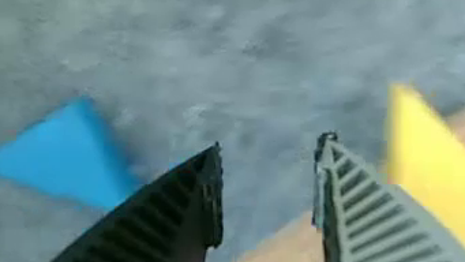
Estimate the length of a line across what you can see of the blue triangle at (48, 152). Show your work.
True size ≈ 2.3 cm
Endpoints: (32, 126), (79, 202)
Size in the image = sqrt((79 - 32)^2 + (202 - 126)^2) = 89 px
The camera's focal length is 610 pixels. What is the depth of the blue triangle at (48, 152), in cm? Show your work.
Distance from the camera = focal length * true size / size in the image = 610 * 2.3 / 89 = 15.8 cm
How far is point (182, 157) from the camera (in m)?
0.158
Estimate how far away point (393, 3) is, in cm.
14.0
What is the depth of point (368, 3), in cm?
14.1
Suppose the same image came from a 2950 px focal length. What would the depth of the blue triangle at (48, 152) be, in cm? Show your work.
Distance from the camera = focal length * true size / size in the image = 2950 * 2.3 / 89 = 76.2 cm
